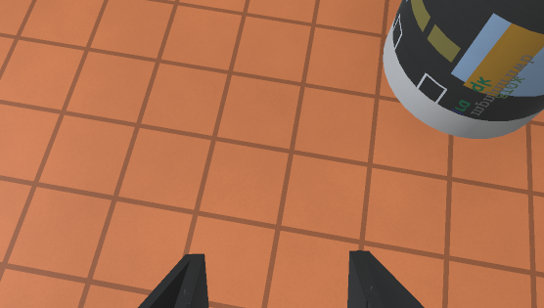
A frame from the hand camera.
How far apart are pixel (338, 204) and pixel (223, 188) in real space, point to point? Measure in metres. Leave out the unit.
0.04
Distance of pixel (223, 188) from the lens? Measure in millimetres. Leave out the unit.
169
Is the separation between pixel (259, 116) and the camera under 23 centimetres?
Yes.
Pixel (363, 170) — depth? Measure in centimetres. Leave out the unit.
17
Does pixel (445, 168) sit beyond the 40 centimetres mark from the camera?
No.
